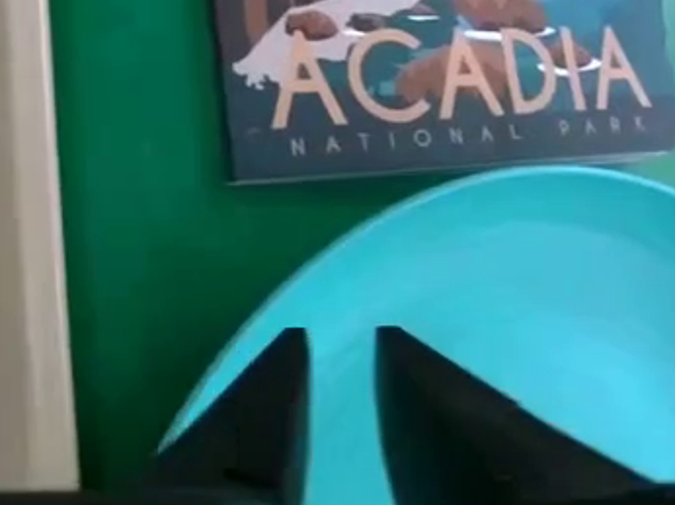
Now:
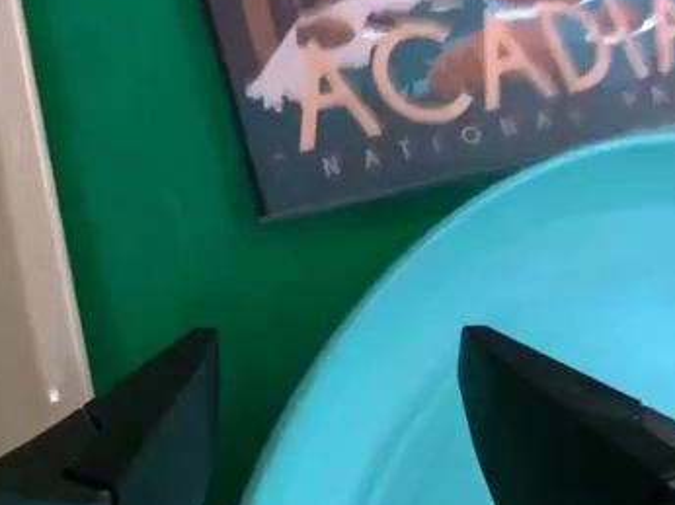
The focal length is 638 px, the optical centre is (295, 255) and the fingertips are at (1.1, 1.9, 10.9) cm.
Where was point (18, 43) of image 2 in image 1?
out of view
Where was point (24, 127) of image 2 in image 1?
[36, 83]
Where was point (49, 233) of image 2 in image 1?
[47, 186]
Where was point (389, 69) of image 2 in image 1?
[362, 67]
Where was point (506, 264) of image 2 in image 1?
[429, 254]
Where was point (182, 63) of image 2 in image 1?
[180, 30]
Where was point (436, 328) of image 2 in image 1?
[356, 305]
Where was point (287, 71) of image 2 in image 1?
[272, 54]
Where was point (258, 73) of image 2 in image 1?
[246, 52]
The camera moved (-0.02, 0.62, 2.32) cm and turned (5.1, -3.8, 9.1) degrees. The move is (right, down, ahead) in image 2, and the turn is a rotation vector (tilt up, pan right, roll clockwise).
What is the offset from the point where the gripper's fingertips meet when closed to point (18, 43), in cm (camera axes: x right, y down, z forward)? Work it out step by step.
Same point in image 1: out of view, so can't triangulate
Depth ≈ 12.6 cm
Right of the camera = (x − centre x) × depth / focal length = (18 − 295) × 12.6 / 638 = -5.5 cm
Down from the camera = (y − centre y) × depth / focal length = (43 − 255) × 12.6 / 638 = -4.2 cm
Offset = (right, down, depth) − fingertips = (-5.5, -4.2, 12.6) − (1.1, 1.9, 10.9) = (-6.6, -6.1, 1.7) cm
Is that point where the fingertips would close? no
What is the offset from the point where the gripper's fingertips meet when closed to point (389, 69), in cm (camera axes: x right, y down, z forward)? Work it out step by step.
Same point in image 1: (362, 67)
Lens distortion: small
Without the rotation = (362, 67) rotated by (-5.1, 3.8, -9.1) degrees = (377, 115)
Parallax in y = 115 − 69 = 46 px
Pixels from centre = 115 − 255 = -140 px
Depth = (focal length × move down − pixels from centre × move ahead) / parallax = (638 × 0.62 − (-140) × 2.32) / 46 = (395.56 − (-324.8)) / 46 = 720.36 / 46 = 15.7 cm
Right of the camera = (x − centre x) × depth / focal length = (389 − 295) × 15.7 / 638 = 2.3 cm
Down from the camera = (y − centre y) × depth / focal length = (69 − 255) × 15.7 / 638 = -4.6 cm
Offset = (right, down, depth) − fingertips = (2.3, -4.6, 15.7) − (1.1, 1.9, 10.9) = (1.2, -6.5, 4.8) cm
Is that point where the fingertips would close? no
